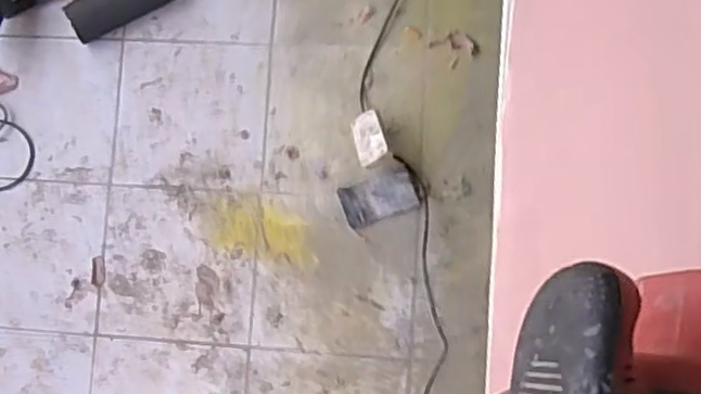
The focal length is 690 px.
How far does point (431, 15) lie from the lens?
1545 mm

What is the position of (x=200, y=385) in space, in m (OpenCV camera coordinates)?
(-0.297, 0.374, 1.317)

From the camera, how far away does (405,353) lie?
1.383m

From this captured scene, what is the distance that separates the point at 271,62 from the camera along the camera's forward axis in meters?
1.484

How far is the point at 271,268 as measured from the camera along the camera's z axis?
4.540 ft

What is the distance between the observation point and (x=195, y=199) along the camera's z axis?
54.76 inches

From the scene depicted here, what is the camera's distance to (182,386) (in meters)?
1.311

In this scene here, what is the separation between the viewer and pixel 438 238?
1.426 meters

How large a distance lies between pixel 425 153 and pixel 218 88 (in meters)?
0.440

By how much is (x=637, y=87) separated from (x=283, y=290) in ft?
2.764

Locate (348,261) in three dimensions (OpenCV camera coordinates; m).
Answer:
(-0.011, 0.130, 1.403)

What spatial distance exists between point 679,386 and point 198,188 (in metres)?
1.103

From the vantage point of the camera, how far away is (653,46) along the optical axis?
0.654m

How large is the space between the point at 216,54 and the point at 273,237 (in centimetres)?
40.4

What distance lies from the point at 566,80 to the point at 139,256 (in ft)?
2.887

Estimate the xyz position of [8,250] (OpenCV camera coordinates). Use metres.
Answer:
(-0.711, 0.105, 1.333)

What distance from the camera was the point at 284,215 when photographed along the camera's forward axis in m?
1.409
